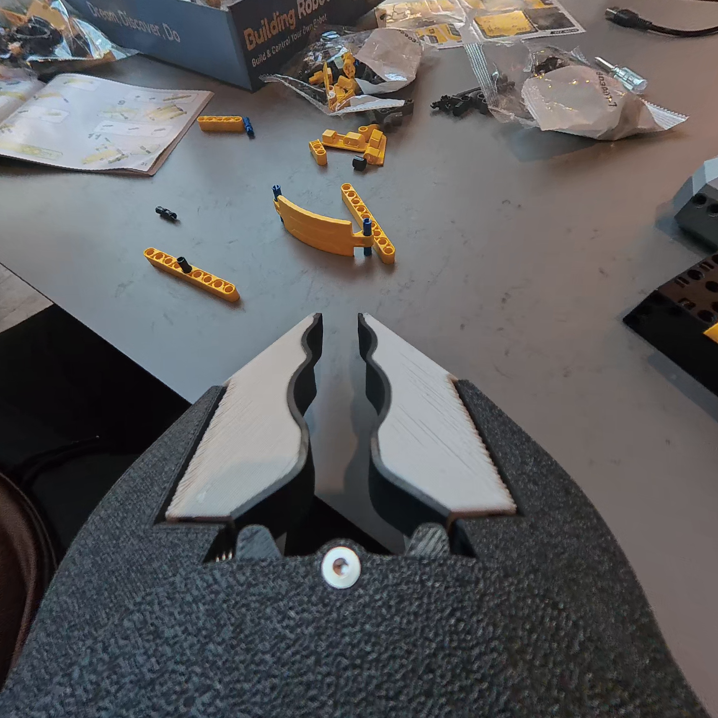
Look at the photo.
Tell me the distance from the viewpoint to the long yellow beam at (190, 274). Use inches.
Roughly 7.5 inches from the viewpoint.
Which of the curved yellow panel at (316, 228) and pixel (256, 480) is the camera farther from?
Probably the curved yellow panel at (316, 228).
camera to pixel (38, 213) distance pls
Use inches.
About 9.3 inches.
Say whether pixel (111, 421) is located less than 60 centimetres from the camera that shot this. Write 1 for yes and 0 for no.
1
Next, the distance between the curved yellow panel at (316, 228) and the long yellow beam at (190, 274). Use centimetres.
Around 7.8 centimetres, point to point.
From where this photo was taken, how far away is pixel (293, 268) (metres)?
About 0.200 metres from the camera.
